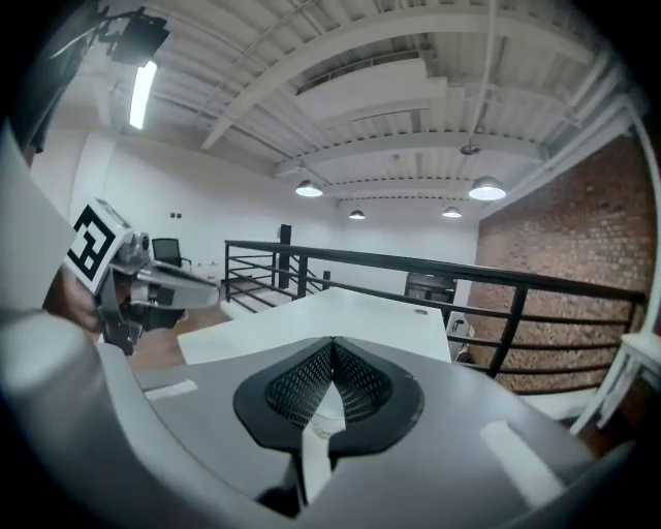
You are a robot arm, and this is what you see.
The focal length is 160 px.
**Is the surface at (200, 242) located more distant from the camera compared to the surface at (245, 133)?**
Yes.

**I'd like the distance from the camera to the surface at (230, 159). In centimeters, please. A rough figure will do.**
Approximately 272 cm.

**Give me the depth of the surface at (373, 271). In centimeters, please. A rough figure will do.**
Approximately 556 cm.

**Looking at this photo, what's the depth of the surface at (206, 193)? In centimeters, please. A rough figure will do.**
Approximately 254 cm.

